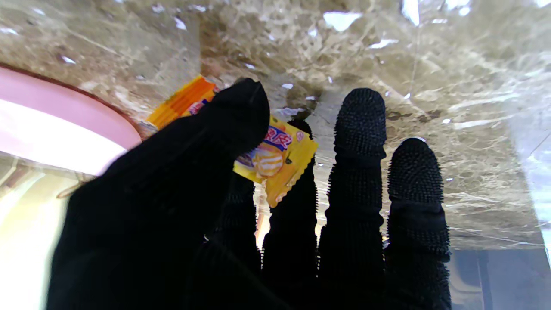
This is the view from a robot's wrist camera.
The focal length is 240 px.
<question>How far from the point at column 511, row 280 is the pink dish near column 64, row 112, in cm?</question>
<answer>69.2 centimeters</answer>
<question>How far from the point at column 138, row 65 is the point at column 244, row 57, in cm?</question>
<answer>5.8 centimeters</answer>
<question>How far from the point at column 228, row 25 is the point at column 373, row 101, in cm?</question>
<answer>6.3 centimeters</answer>
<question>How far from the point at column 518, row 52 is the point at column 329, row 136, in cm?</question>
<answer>8.9 centimeters</answer>
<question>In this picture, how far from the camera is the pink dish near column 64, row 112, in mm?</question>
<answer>134 millimeters</answer>
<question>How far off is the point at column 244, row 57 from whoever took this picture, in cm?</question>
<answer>10.0 centimeters</answer>
